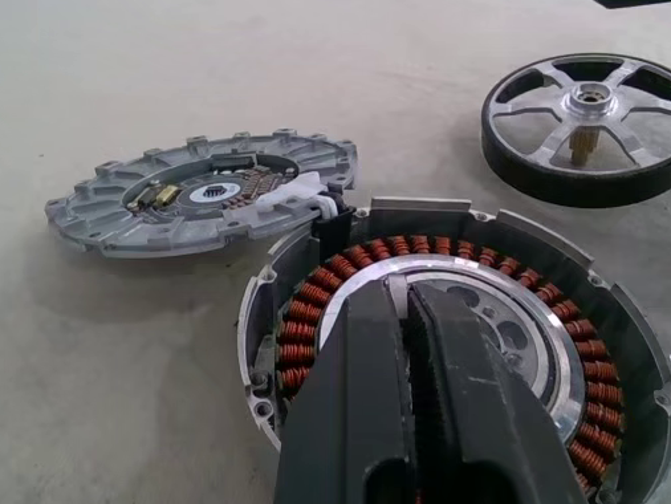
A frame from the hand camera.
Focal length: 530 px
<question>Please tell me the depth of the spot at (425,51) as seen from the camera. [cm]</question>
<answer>It's about 27.9 centimetres away.</answer>
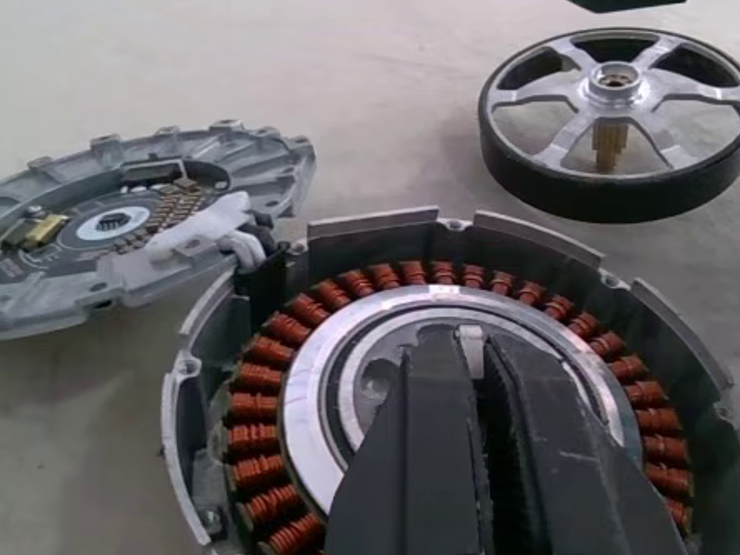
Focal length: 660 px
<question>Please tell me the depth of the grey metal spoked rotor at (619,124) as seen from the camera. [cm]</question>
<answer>It's about 17.9 centimetres away.</answer>
